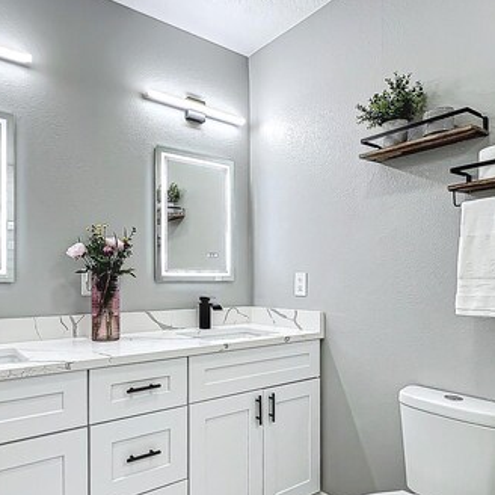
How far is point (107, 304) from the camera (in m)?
1.938
